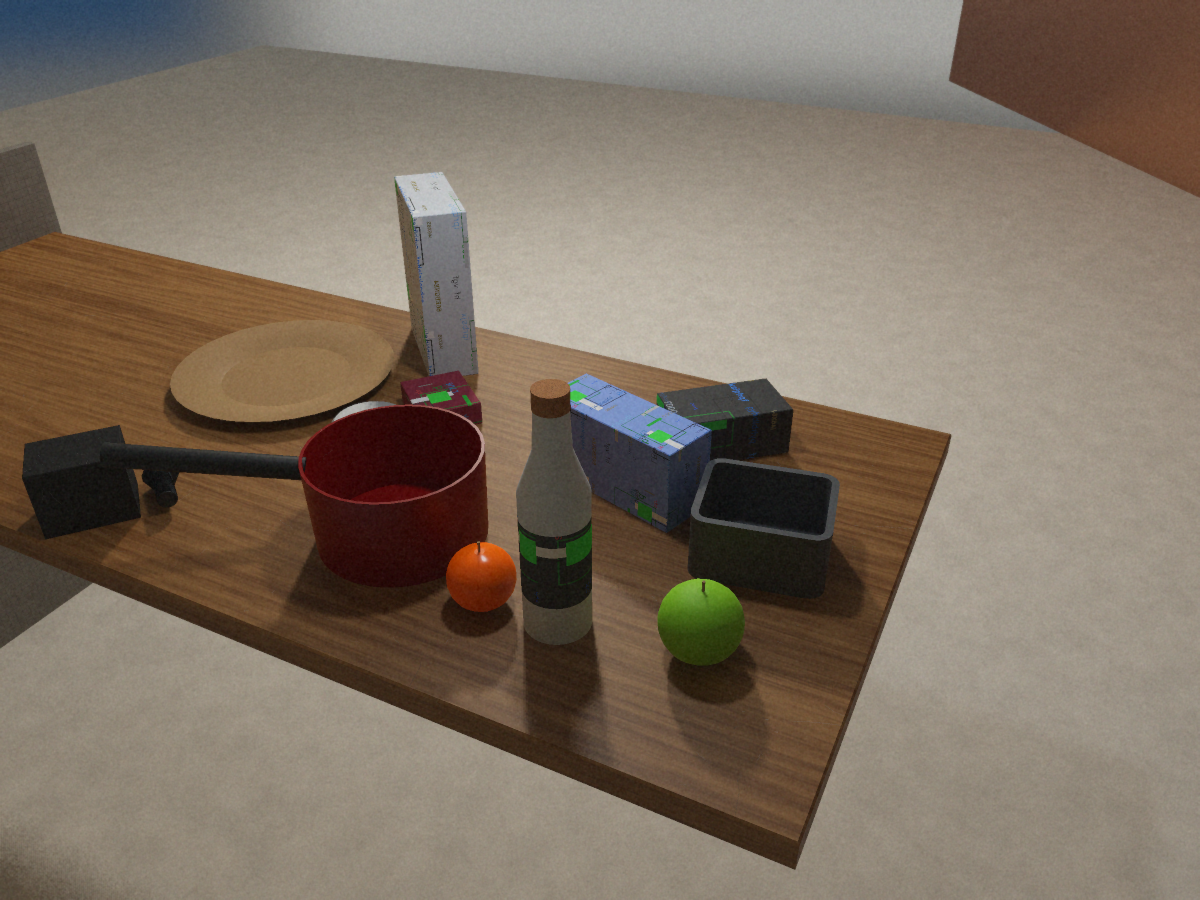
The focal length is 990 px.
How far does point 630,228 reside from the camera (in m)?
3.550

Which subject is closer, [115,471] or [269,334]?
[115,471]

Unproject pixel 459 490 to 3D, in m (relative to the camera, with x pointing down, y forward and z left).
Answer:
(0.036, 0.879, 0.125)

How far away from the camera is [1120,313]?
2.940 metres

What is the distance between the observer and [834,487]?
916mm

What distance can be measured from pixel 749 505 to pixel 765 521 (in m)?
0.023

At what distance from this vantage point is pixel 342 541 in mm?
880

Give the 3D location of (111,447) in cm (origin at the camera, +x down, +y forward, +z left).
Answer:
(-0.2, 86.9, 42.9)

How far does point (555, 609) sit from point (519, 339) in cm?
58.4

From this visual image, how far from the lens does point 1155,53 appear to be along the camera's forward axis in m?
3.968

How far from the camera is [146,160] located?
425.9 cm

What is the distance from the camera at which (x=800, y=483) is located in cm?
94.1

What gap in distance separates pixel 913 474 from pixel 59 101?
17.946 feet

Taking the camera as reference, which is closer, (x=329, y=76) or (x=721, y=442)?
(x=721, y=442)

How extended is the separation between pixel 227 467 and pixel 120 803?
0.881 metres

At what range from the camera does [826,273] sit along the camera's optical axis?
319.9 centimetres

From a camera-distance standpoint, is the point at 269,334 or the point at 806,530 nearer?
the point at 806,530
